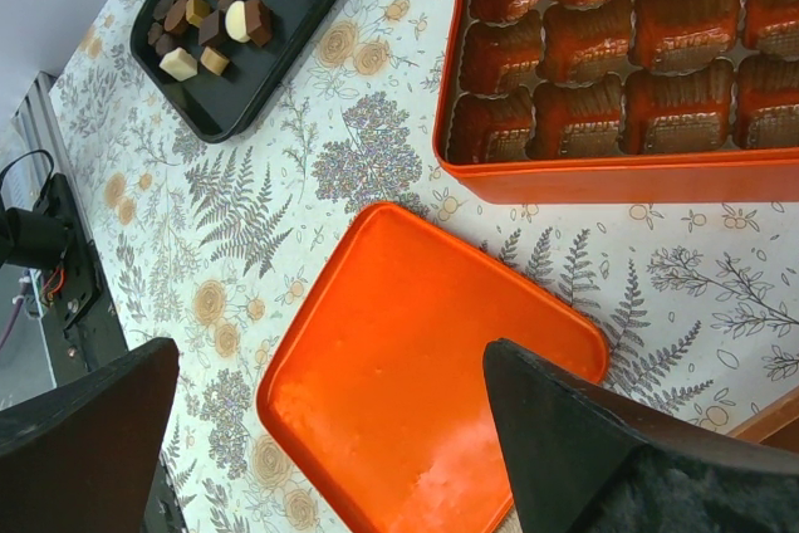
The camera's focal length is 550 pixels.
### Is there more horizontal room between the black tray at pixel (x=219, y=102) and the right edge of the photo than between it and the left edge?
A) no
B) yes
B

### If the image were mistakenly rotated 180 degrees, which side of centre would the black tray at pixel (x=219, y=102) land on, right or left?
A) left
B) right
B

